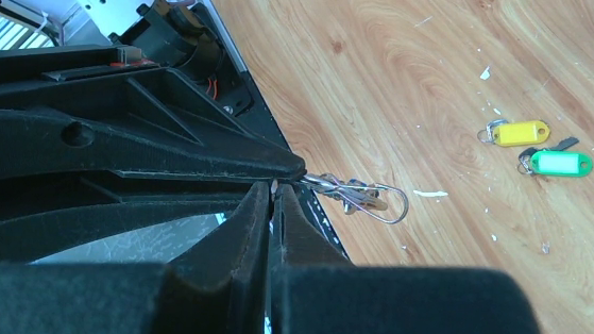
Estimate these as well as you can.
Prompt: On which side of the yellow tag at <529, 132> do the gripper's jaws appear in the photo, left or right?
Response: left

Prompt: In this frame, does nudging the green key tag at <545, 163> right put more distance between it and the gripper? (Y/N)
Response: Y

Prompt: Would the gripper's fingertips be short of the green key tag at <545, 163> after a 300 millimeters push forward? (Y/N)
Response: N

